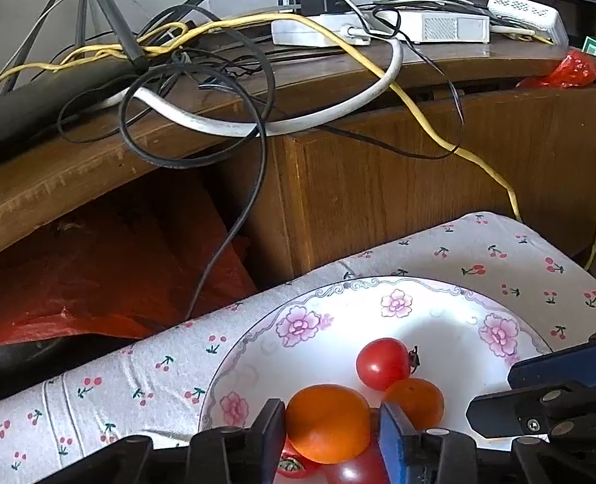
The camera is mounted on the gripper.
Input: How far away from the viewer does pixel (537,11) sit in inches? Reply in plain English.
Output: It's 16.5 inches away.
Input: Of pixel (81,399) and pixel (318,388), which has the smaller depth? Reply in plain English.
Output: pixel (318,388)
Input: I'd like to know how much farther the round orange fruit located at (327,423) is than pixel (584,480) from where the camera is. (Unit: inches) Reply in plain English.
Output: Just about 3.0 inches.
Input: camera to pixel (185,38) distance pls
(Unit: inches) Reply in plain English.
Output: Close to 11.6 inches.
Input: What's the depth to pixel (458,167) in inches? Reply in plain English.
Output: The depth is 12.7 inches.
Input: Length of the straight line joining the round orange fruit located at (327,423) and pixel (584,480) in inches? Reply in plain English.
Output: My estimate is 3.6 inches.
